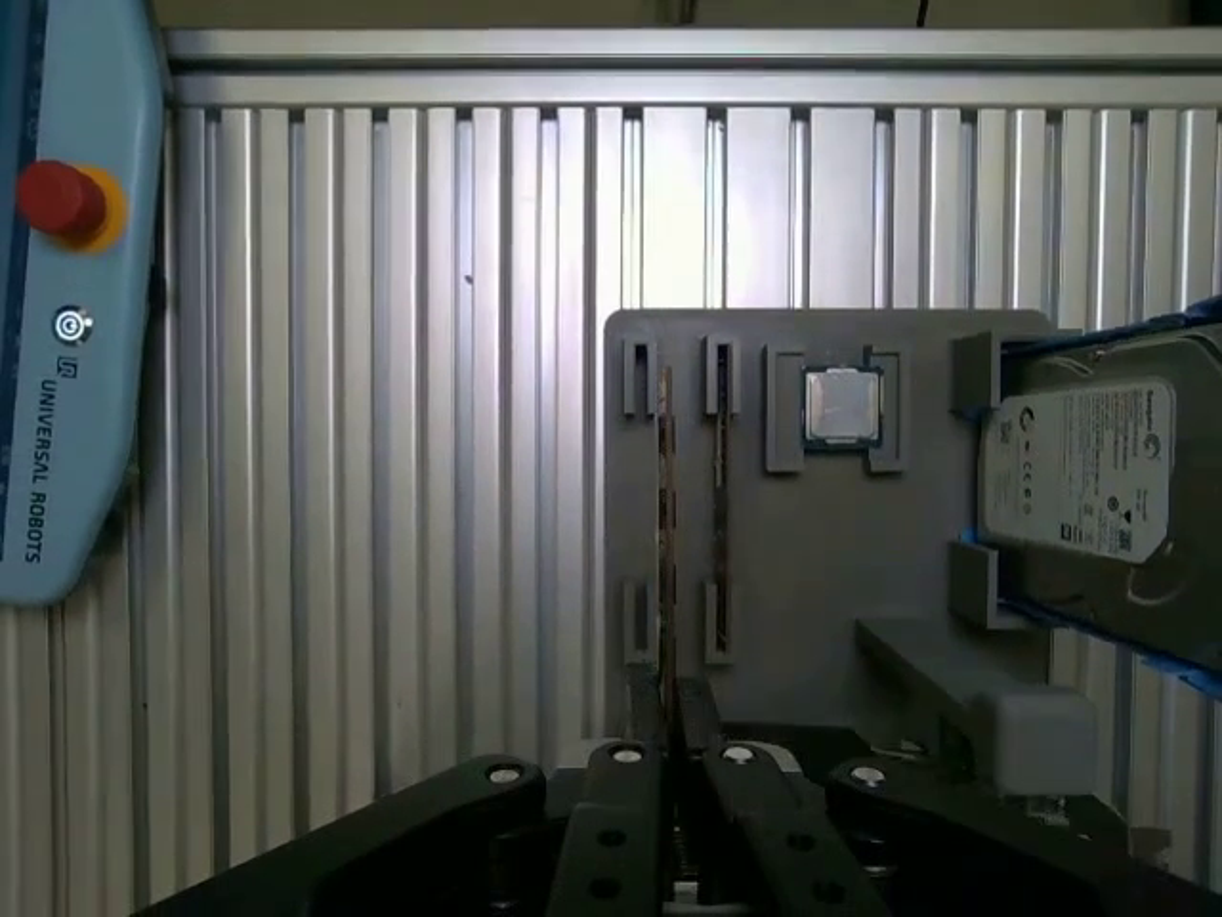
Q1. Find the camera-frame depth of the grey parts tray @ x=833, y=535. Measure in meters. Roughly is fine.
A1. around 0.35m

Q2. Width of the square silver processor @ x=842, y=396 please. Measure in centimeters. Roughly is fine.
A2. around 3cm

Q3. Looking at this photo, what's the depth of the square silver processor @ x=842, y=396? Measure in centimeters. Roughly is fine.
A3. around 33cm

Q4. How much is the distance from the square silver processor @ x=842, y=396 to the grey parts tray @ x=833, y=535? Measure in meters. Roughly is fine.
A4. around 0.06m

